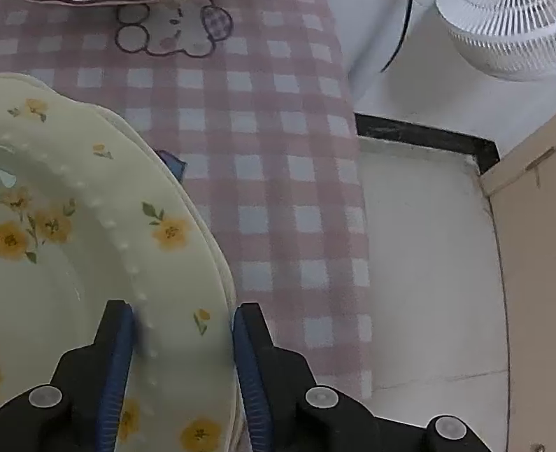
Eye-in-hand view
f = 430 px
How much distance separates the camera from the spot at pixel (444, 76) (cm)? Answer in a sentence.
Looking through the camera, the spot at pixel (444, 76) is about 88.6 cm away.
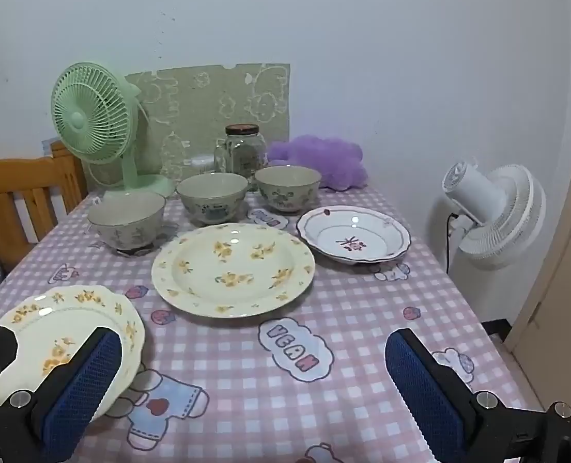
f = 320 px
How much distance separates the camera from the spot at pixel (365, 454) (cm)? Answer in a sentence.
Looking through the camera, the spot at pixel (365, 454) is about 20.8 cm away.
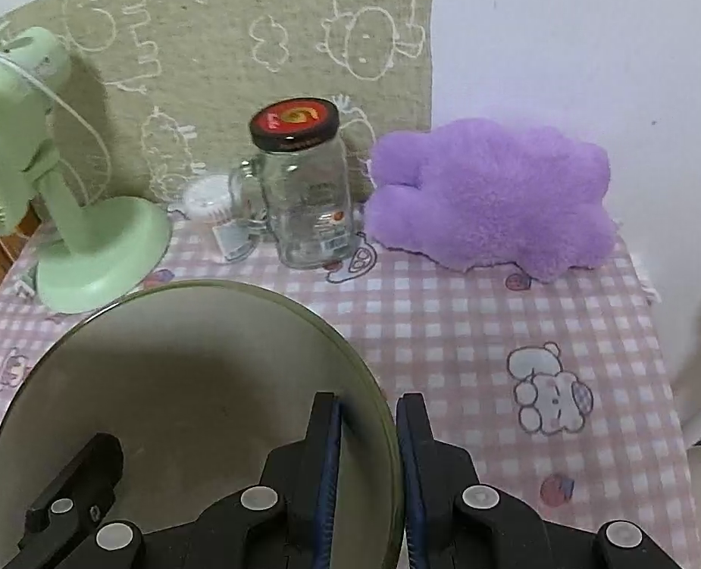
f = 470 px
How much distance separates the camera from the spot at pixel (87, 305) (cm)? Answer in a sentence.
Looking through the camera, the spot at pixel (87, 305) is about 42.1 cm away.
